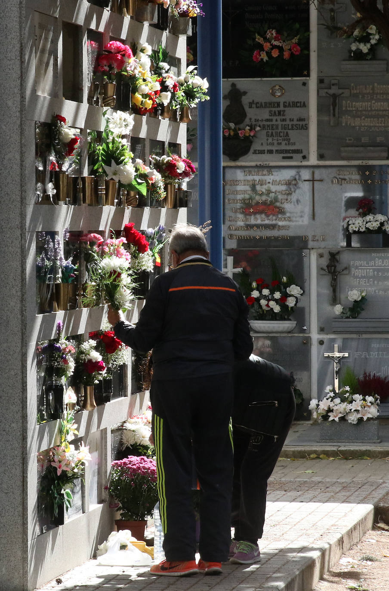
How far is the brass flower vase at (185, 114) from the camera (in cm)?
1301.6
